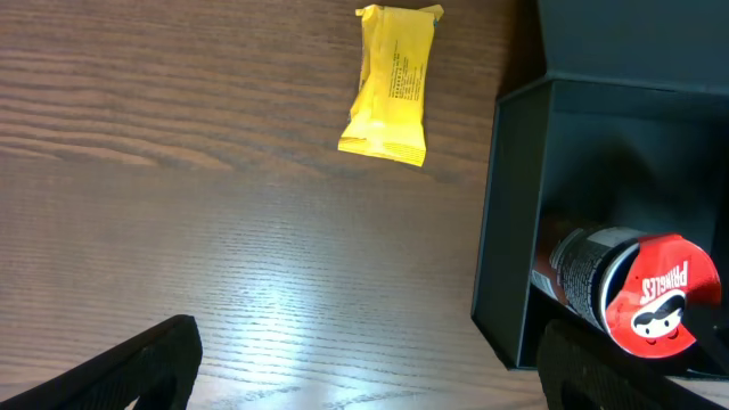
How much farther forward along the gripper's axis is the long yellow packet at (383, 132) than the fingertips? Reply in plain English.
Approx. 19.5 cm.
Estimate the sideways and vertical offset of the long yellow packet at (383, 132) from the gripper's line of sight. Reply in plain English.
Move 1.2 cm to the right and 0.1 cm up.
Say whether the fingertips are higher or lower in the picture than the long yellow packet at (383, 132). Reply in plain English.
In the picture, the fingertips appear lower than the long yellow packet at (383, 132).
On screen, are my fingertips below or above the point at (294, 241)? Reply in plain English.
In the shot, the fingertips are below the point at (294, 241).
